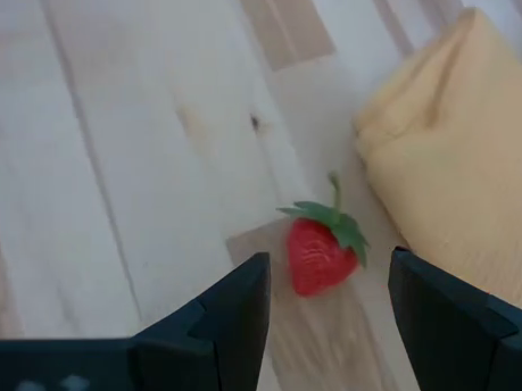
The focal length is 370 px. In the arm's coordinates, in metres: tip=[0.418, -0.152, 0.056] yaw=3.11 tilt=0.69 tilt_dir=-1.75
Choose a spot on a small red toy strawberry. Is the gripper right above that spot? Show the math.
Small red toy strawberry: at (326, 243)
Spot straight below the gripper: (307, 283)
Gap right in the image: about 0.006 m
Gap up in the image: about 0.013 m
Image right, in the arm's axes = (cos(yaw), sin(yaw)) = (cos(3.11), sin(3.11)) = (-1.000, 0.032)
Image up, in the arm's axes = (-sin(yaw), cos(yaw)) = (-0.032, -1.000)
Move = gap right * image right + gap up * image up = 0.006 * (-1.000, 0.032) + 0.013 * (-0.032, -1.000) = (-0.006, -0.013) m
New position = tip + move = (0.418, -0.152) + (-0.006, -0.013) = (0.412, -0.165) m
Length of the move = sqrt((-0.006)^2 + (-0.013)^2) = 0.014 m
Lined up (within 0.02 m)? 0.014 < 0.02, so yes
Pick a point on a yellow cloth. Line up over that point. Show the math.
Yellow cloth: at (515, 193)
Spot straight below the gripper: (307, 283)
Gap right in the image: about 0.095 m
Gap up in the image: about 0.040 m
Image right, in the arm's axes = (cos(yaw), sin(yaw)) = (cos(3.11), sin(3.11)) = (-1.000, 0.032)
Image up, in the arm's axes = (-sin(yaw), cos(yaw)) = (-0.032, -1.000)
Move = gap right * image right + gap up * image up = 0.095 * (-1.000, 0.032) + 0.040 * (-0.032, -1.000) = (-0.096, -0.037) m
New position = tip + move = (0.418, -0.152) + (-0.096, -0.037) = (0.322, -0.189) m
Length of the move = sqrt((-0.096)^2 + (-0.037)^2) = 0.103 m
Lined up to begin with (within 0.02 m)? 0.103 >= 0.02, so no
